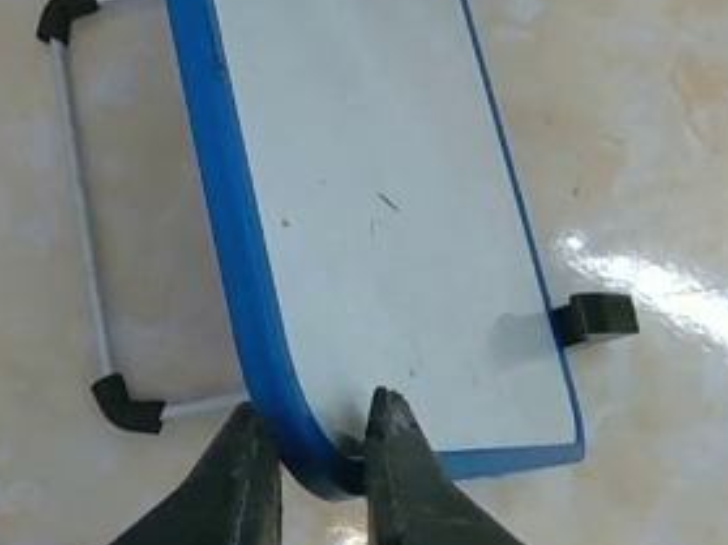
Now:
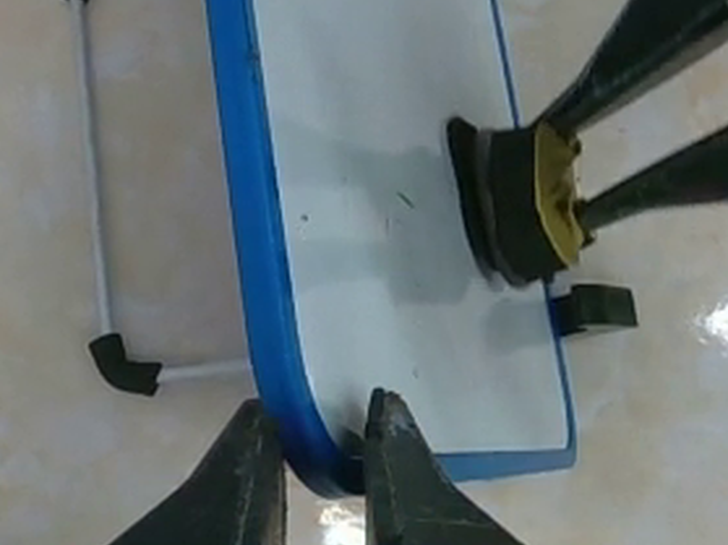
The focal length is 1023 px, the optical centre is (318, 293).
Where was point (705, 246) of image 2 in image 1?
[705, 254]
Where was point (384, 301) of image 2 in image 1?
[372, 312]
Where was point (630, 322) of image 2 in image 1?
[631, 328]
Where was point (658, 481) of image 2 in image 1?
[665, 491]
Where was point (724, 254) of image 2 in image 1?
[724, 261]
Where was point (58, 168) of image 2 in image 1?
[56, 193]
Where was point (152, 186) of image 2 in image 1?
[150, 209]
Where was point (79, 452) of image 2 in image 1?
[82, 476]
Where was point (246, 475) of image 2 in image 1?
on the gripper
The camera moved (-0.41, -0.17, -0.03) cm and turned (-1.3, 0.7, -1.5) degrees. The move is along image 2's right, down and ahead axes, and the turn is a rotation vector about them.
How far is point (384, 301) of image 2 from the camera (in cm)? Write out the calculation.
Match in image 1: (372, 312)
Lens distortion: small
Corrected for the turn = (372, 312) rotated by (1.3, -0.7, 1.5) degrees = (359, 290)
Shift in x = 359 − 384 = -25 px
Pixels from centre = 359 − 318 = 41 px
Depth = (focal length × move right − pixels from centre × move ahead) / shift = (1023 × (-0.41) − 41 × (-0.03)) / (-25) = (-419.43 − (-1.23)) / (-25) = -418.2 / (-25) = 16.7 cm
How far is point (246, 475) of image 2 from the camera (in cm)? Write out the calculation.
Match in image 1: it moves with the camera, so can't triangulate
Depth by eye ≈ 11.0 cm
